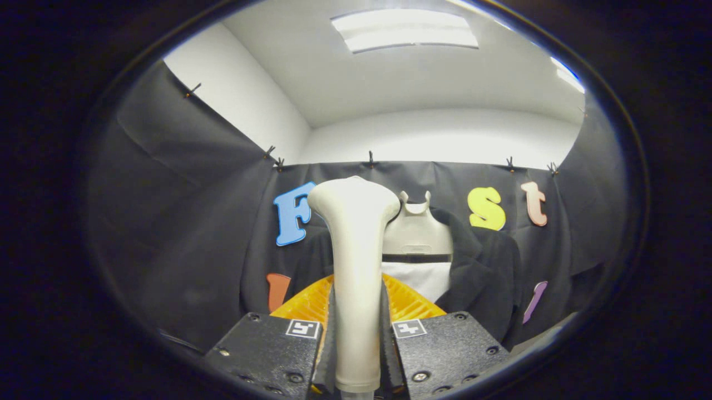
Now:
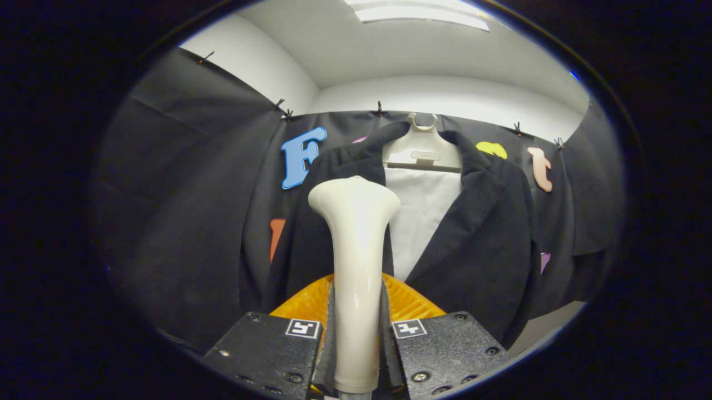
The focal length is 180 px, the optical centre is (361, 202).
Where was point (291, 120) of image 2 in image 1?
[283, 170]
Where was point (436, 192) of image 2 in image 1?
[426, 286]
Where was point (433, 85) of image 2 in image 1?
[423, 123]
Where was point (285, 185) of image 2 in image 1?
[279, 242]
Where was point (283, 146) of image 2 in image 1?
[276, 201]
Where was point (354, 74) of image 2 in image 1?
[345, 114]
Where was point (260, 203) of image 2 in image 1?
[255, 257]
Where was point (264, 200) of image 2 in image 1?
[260, 254]
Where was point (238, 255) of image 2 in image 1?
[237, 304]
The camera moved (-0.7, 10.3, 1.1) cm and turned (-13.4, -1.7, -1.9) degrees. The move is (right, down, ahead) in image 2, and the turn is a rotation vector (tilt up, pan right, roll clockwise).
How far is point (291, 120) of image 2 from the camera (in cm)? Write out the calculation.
Same point in image 1: (283, 170)
Lens distortion: too large to triangulate
Depth by eye ≈ 92.7 cm
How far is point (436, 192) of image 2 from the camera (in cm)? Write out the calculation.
Same point in image 1: (426, 286)
Lens distortion: too large to triangulate
Depth by eye ≈ 23.0 cm
